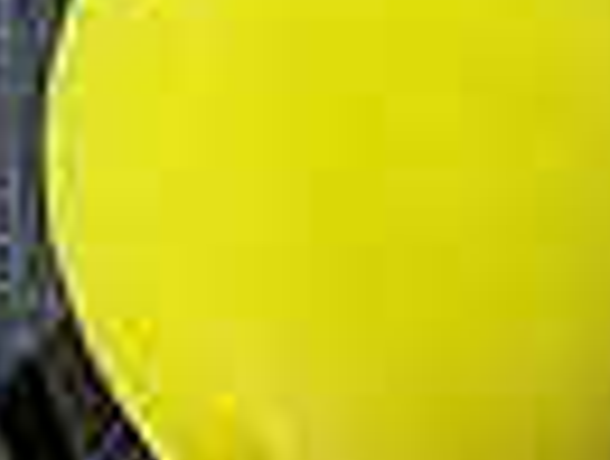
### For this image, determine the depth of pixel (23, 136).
76.9cm

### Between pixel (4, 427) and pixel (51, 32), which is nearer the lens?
Pixel (4, 427)

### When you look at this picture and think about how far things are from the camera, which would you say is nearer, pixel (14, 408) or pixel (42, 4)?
Pixel (14, 408)

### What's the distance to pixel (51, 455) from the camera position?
48.2cm

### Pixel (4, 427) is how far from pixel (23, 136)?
37.1cm

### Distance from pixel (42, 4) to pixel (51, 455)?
42.3cm

